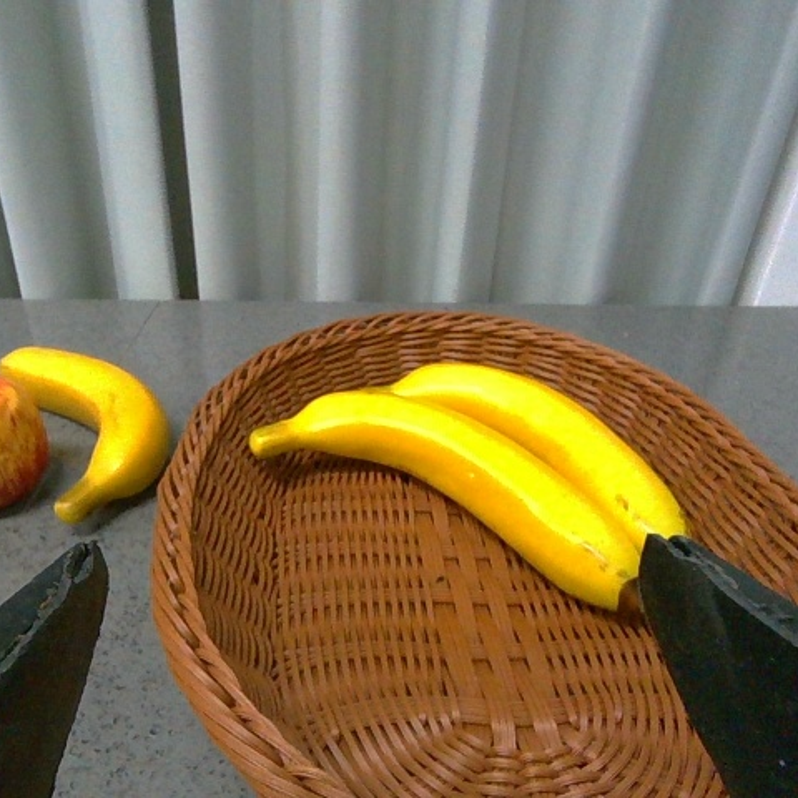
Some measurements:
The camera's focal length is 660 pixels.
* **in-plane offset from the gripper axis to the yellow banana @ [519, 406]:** Right by 0.111 metres / down by 0.111 metres
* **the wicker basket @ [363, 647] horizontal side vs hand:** Right
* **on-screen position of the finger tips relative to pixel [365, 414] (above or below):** Below
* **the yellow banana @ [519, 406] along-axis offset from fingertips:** 0.237 metres
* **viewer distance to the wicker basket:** 0.271 metres
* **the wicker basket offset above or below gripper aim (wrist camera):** Down by 0.151 metres
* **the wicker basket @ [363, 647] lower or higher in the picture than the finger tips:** Lower
